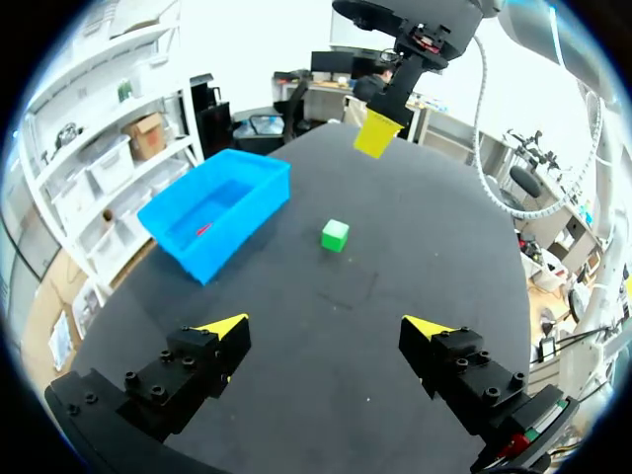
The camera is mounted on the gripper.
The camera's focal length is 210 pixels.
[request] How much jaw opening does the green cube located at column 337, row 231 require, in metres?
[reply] Best guess: 0.034 m.
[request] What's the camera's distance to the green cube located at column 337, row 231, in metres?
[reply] It's 0.288 m away.
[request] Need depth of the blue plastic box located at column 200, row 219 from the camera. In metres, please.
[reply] Close to 0.324 m.
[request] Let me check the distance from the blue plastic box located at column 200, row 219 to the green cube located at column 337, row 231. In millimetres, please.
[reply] ~242 mm
